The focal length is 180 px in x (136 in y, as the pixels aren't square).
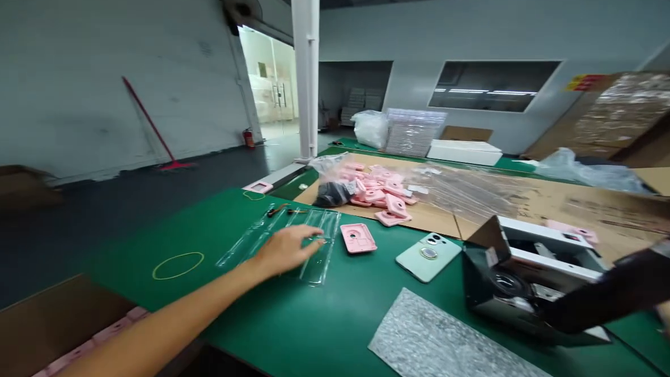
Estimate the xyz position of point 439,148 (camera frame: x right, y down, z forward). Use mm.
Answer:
(687, -349, 1149)

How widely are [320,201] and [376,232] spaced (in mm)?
212

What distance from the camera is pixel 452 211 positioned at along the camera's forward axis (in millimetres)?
553

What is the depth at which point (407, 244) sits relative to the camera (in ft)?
1.41

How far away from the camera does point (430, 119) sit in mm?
999

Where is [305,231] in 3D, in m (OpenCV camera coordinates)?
(-0.055, 0.106, 0.330)

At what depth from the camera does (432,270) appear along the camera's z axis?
1.198 ft

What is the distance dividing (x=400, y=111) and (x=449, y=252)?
1.06m

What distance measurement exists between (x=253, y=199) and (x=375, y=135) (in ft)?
3.52

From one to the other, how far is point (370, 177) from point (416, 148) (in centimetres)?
65.4

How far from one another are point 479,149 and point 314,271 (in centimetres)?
136.4

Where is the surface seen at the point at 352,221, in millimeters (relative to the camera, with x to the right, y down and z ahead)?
(49, 125, 506)

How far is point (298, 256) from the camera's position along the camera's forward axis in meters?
0.30

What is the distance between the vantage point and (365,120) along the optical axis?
1.28 m

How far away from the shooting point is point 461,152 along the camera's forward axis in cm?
112.8

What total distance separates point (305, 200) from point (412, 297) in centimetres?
44.0

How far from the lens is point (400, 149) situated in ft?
3.90

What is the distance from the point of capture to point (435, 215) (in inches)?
21.29
